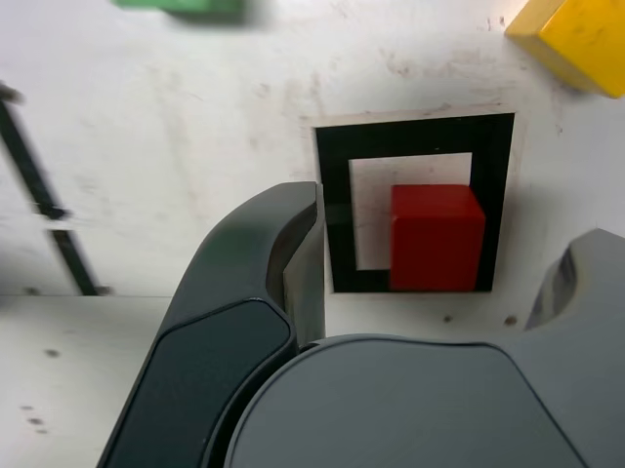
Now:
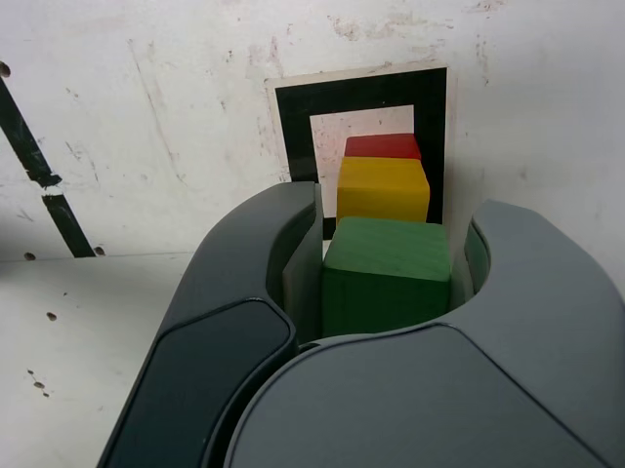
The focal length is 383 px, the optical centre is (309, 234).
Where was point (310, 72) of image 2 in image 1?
[354, 112]
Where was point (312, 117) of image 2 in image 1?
[352, 161]
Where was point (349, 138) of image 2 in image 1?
[393, 186]
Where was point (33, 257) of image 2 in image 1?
[36, 293]
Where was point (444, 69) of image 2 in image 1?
[512, 115]
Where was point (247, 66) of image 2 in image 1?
[283, 102]
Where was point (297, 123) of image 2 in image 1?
[335, 166]
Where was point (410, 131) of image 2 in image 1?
[465, 182]
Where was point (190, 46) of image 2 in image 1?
[221, 78]
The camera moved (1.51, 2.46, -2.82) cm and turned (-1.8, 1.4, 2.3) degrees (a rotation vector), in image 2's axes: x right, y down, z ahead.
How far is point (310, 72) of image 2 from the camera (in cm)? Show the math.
Match in image 1: (354, 112)
Lens distortion: small
With the camera's turn undone = (354, 112) rotated by (1.8, -1.4, -2.3) degrees = (340, 97)
Shift in x = 340 - 310 = 30 px
Pixels from centre = 340 - 309 = 31 px
Depth = (focal length × move right - pixels from centre × move ahead) / shift = (383 × 1.51 - 31 × (-2.82)) / 30 = (578.33 - (-87.42)) / 30 = 665.75 / 30 = 22.2 cm
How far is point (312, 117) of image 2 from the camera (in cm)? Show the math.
Match in image 1: (352, 161)
Lens distortion: small
With the camera's turn undone = (352, 161) rotated by (1.8, -1.4, -2.3) degrees = (340, 147)
Shift in y = 147 - 117 = 30 px
Pixels from centre = 147 - 234 = -87 px
Depth = (focal length × move down - pixels from centre × move ahead) / shift = (383 × 2.46 - (-87) × (-2.82)) / 30 = (942.18 - 245.34) / 30 = 696.84 / 30 = 23.2 cm
